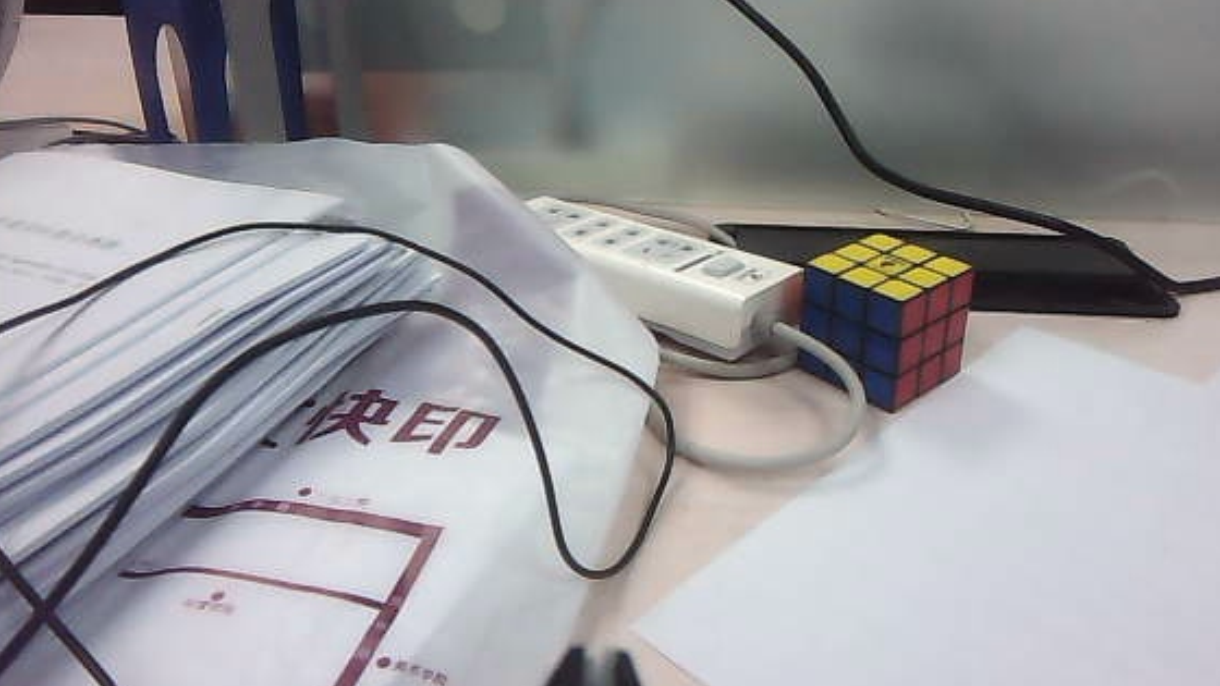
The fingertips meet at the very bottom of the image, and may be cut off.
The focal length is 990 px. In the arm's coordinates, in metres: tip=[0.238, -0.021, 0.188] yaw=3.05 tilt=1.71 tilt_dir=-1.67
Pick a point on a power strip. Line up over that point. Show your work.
Power strip: at (659, 271)
Going straight down, the gripper lands: below the picture
Gap right in the picture ≈ -0.011 m
Gap up in the picture ≈ 0.384 m
Picture right, in the arm's axes = (cos(yaw), sin(yaw)) = (cos(3.05), sin(3.05)) = (-0.996, 0.091)
Picture up, in the arm's axes = (-sin(yaw), cos(yaw)) = (-0.091, -0.996)
Move = gap right × picture right + gap up × picture up = -0.011 × (-0.996, 0.091) + 0.384 × (-0.091, -0.996) = (-0.024, -0.383) m
New position = tip + move = (0.238, -0.021) + (-0.024, -0.383) = (0.214, -0.404) m
Distance to move = √((-0.024)² + (-0.383)²) = 0.384 m
Lined up before the move (within 0.02 m)? 0.384 ≥ 0.02, so no
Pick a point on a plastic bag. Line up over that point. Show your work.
Plastic bag: at (249, 471)
Going straight down, the gripper lands: below the picture
Gap right in the picture ≈ -0.159 m
Gap up in the picture ≈ 0.240 m
Picture right, in the arm's axes = (cos(yaw), sin(yaw)) = (cos(3.05), sin(3.05)) = (-0.996, 0.091)
Picture up, in the arm's axes = (-sin(yaw), cos(yaw)) = (-0.091, -0.996)
Move = gap right × picture right + gap up × picture up = -0.159 × (-0.996, 0.091) + 0.240 × (-0.091, -0.996) = (0.137, -0.254) m
New position = tip + move = (0.238, -0.021) + (0.137, -0.254) = (0.375, -0.275) m
Distance to move = √(0.137² + (-0.254)²) = 0.289 m
Lined up before the move (within 0.02 m)? 0.289 ≥ 0.02, so no
